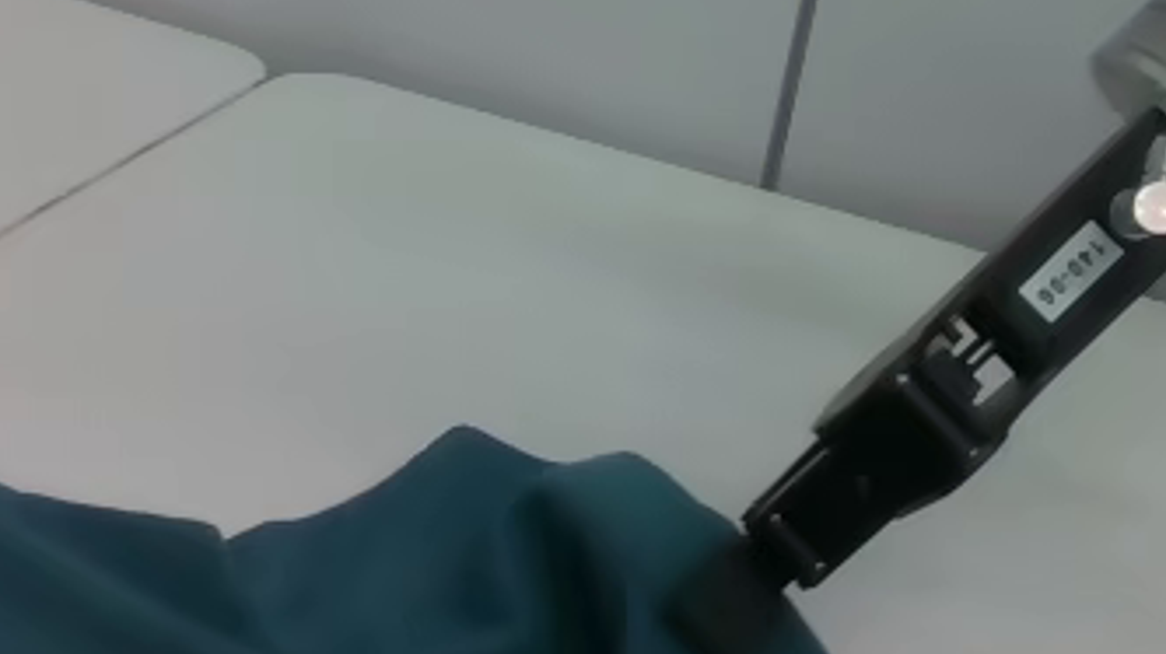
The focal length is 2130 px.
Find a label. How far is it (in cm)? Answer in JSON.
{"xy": [1066, 274], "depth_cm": 43.0}
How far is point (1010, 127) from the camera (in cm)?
76.9
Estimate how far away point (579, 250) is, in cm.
70.0
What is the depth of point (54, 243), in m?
0.637
